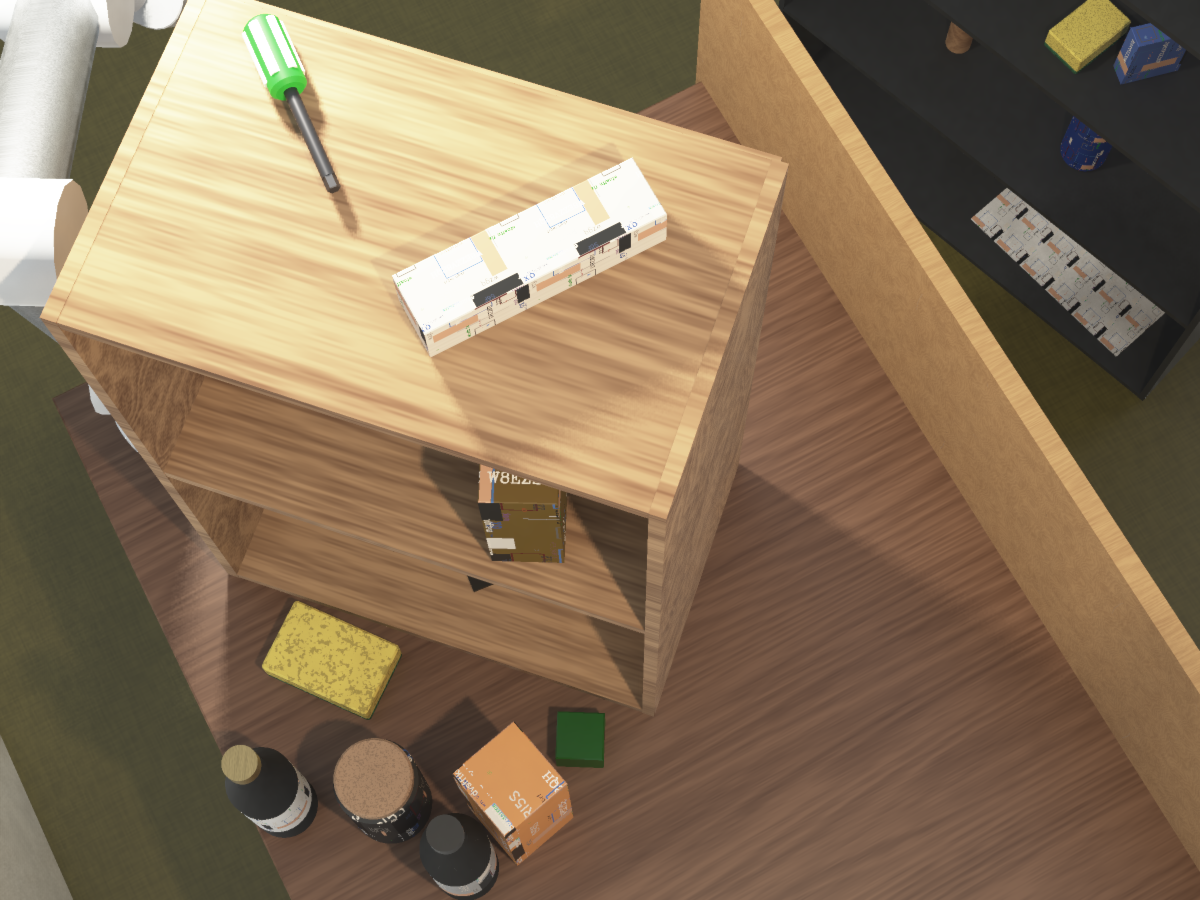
- If I'm looking through this camera, how far away is the bottle at <269, 790>?
[A] 1.67 meters [B] 0.44 meters [C] 0.86 meters [D] 0.23 meters
- A
- I'd like the distance from the camera to the box at <515, 793>.
[A] 1.00 meters [B] 1.64 meters
- B
- Is it the point at <277, 249> or the jar at <382, 790> that's farther from the camera?
[A] the point at <277, 249> [B] the jar at <382, 790>
- B
- Hey, which is nearer the camera, the point at <631, 463> or the point at <321, 676>?
[A] the point at <631, 463> [B] the point at <321, 676>
- A
- How far from the camera would you say the point at <765, 244> is?
[A] 0.63 meters [B] 1.34 meters
- B
